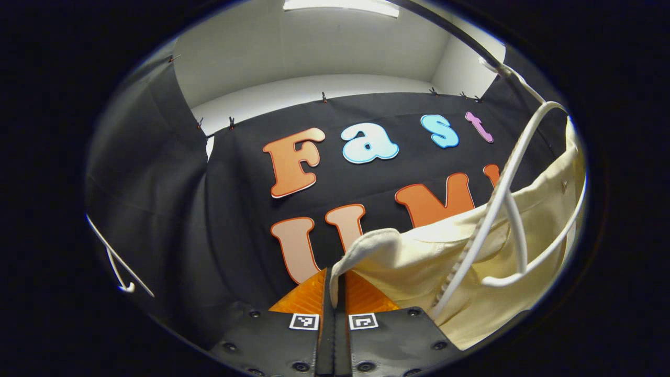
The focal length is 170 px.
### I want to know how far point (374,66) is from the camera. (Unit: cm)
137.9

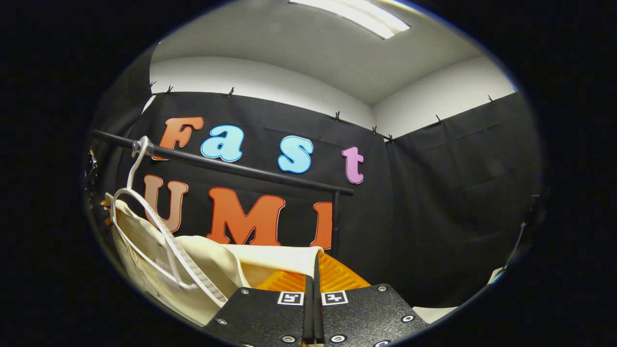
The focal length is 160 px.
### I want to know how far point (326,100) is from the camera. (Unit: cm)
202.7

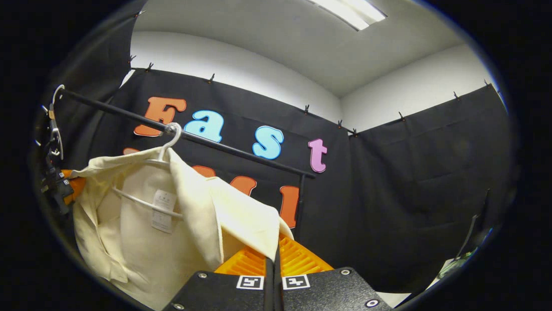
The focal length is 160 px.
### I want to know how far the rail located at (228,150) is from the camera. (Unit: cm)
38.0

